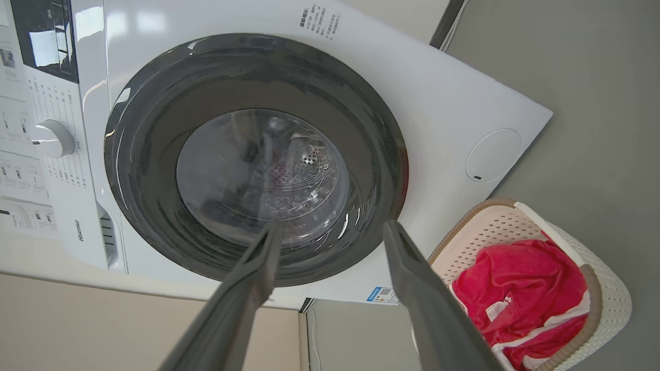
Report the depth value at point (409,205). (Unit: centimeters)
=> 57.1 cm.
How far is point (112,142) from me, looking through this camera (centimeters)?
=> 38.7 cm.
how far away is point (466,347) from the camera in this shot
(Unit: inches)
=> 2.3 in.
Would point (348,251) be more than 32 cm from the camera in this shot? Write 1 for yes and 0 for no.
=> 1
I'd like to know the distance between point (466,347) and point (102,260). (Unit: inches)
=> 30.7 in.
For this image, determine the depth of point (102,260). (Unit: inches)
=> 23.0 in.
